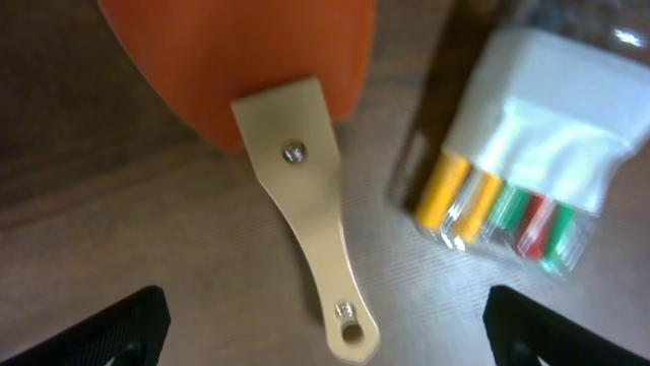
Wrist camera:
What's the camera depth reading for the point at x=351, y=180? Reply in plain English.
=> The point at x=351, y=180 sits about 15.1 cm away.
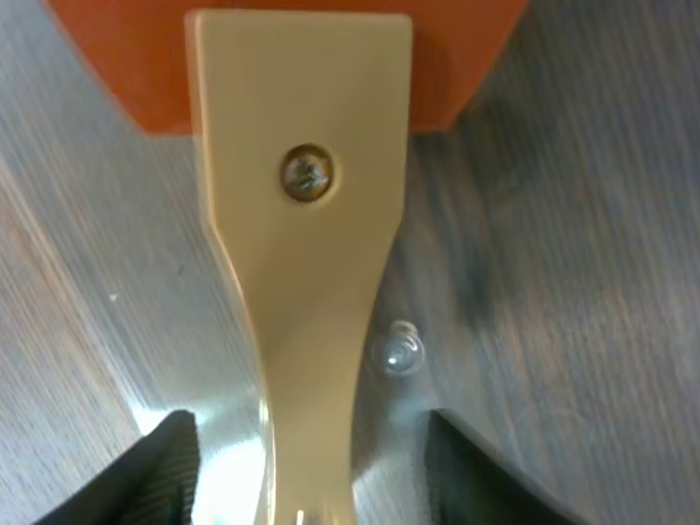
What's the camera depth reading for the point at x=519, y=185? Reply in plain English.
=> The point at x=519, y=185 sits about 10.8 cm away.
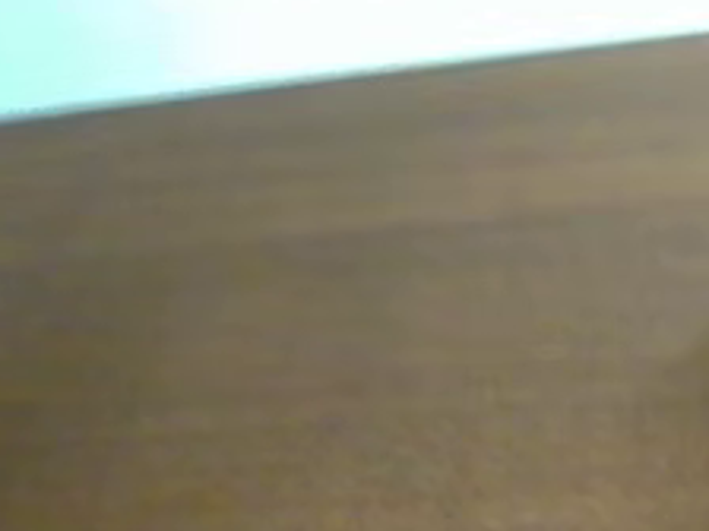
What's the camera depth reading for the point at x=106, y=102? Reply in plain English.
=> The point at x=106, y=102 sits about 70.7 cm away.
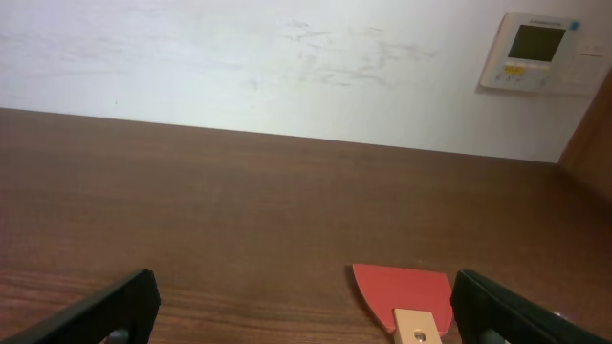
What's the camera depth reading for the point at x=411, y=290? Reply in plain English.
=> The point at x=411, y=290 sits about 29.9 cm away.
